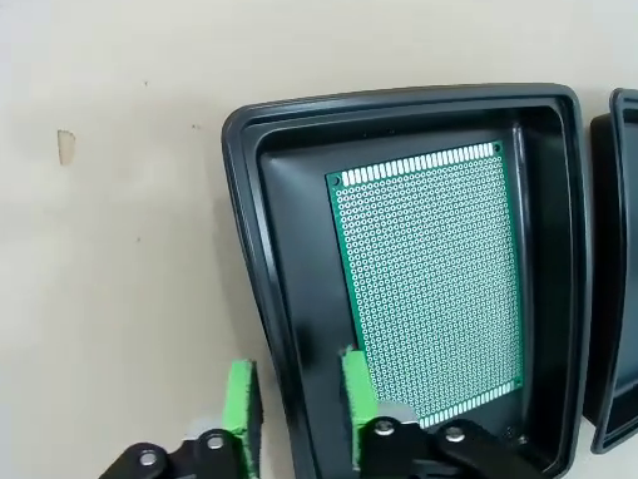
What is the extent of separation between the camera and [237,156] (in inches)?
4.93

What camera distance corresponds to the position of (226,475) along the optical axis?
0.088 m

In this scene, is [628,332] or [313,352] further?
[628,332]

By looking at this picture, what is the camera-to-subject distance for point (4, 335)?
13.9cm

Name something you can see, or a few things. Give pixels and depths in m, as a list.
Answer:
- tray (400, 98): 0.138 m
- board (431, 282): 0.180 m

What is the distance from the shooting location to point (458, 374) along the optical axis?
19.0 centimetres

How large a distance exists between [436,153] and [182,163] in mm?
97

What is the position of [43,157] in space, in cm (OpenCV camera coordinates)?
(-9.6, -2.9, 13.7)

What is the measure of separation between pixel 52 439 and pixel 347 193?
0.153 m

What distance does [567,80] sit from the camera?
0.629 ft

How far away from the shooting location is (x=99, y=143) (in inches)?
5.60

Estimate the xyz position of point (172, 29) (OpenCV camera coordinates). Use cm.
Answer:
(-5.2, -7.5, 14.4)

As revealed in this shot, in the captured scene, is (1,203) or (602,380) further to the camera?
(602,380)

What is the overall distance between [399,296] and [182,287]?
8.3cm

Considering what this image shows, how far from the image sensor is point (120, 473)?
8.7 centimetres

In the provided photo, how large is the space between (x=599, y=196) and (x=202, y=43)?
0.627ft

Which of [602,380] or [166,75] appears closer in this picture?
[166,75]

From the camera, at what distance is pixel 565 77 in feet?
0.627
